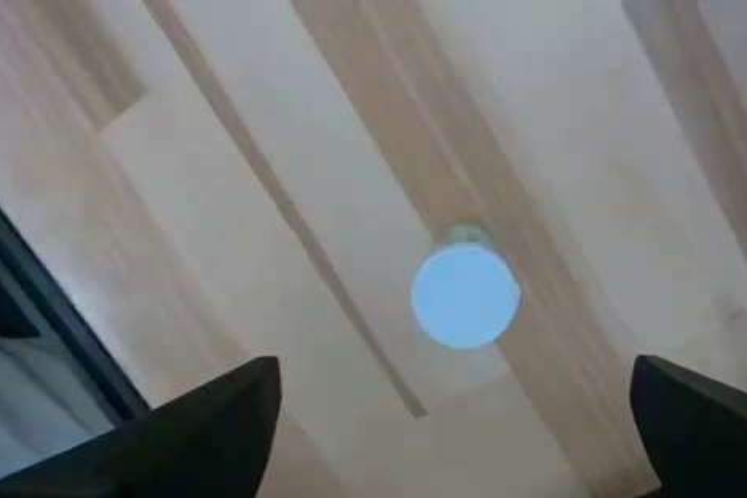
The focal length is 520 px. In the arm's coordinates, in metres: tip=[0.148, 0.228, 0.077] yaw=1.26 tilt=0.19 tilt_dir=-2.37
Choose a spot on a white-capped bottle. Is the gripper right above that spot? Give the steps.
White-capped bottle: pixel (465, 294)
Spot straight below the gripper: (465, 339)
Error right in the picture: about -0.001 m
Error up in the picture: about 0.011 m
Picture right, in the arm's axes = (cos(yaw), sin(yaw)) = (cos(1.26), sin(1.26)) = (0.306, 0.952)
Picture up, in the arm's axes = (-sin(yaw), cos(yaw)) = (-0.952, 0.306)
Move = error right * picture right + error up * picture up = -0.001 * (0.306, 0.952) + 0.011 * (-0.952, 0.306) = (-0.011, 0.002) m
New position = tip + move = (0.148, 0.228) + (-0.011, 0.002) = (0.137, 0.230) m
Distance to move = sqrt((-0.011)^2 + 0.002^2) = 0.011 m
Lined up (within 0.02 m)? 0.011 < 0.02, so yes
